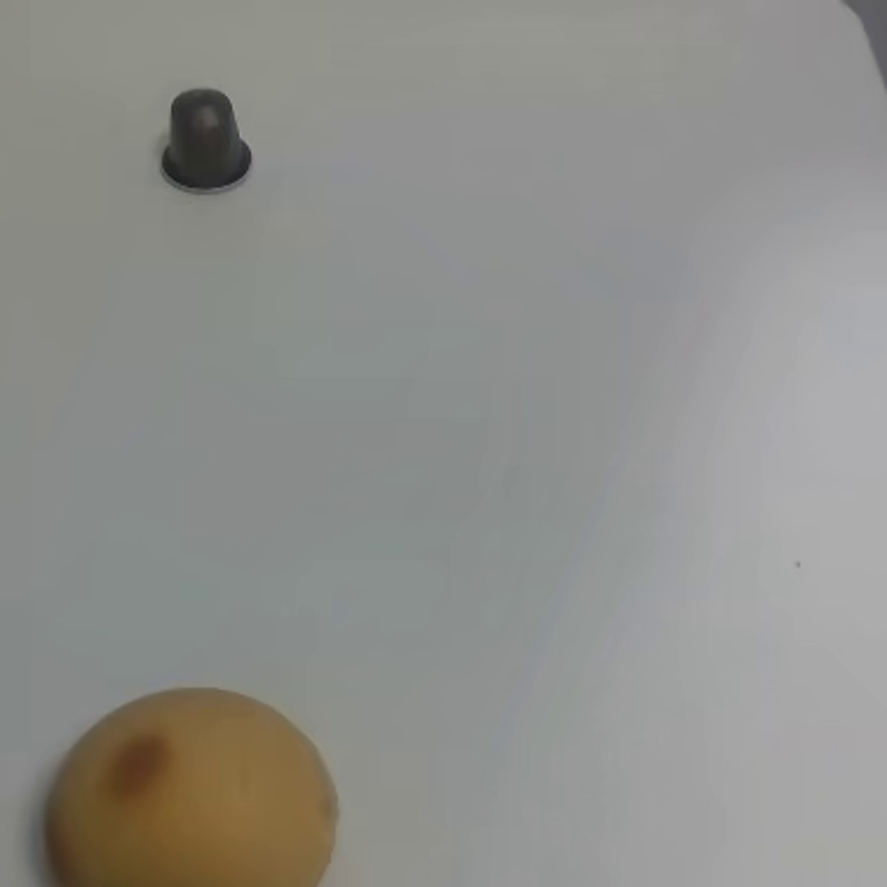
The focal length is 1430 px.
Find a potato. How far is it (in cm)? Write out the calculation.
Pixel: (193, 813)
Edge pixels: (45, 817), (336, 817)
Size in pixels = 336 − 45 = 291 px
Actual size ≈ 7.6 cm
Distance = focal length × actual size / size in pixels = 1430 × 7.6 / 291 = 37.3 cm
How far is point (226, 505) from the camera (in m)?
0.47
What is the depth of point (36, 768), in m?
0.41
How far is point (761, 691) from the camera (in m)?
0.43
